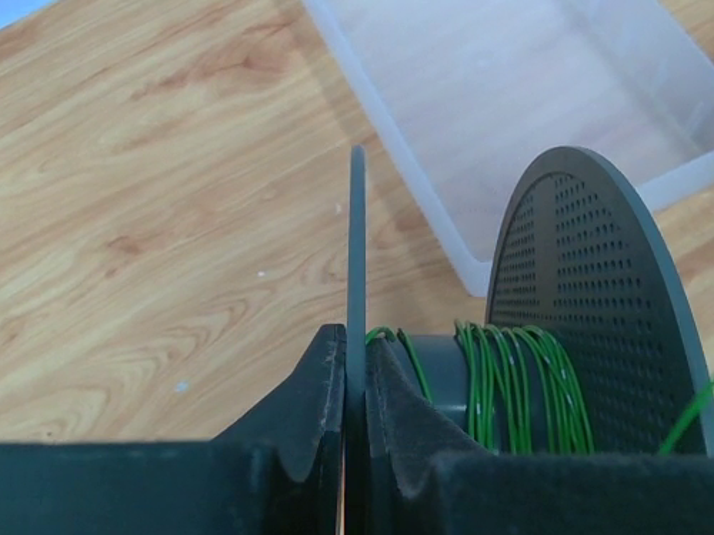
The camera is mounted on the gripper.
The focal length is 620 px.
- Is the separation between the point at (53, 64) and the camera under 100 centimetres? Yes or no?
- yes
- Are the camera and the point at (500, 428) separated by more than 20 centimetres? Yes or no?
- no
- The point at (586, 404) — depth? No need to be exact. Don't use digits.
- sixteen centimetres
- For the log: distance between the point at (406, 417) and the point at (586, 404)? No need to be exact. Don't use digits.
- nine centimetres
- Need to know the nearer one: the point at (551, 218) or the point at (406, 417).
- the point at (406, 417)
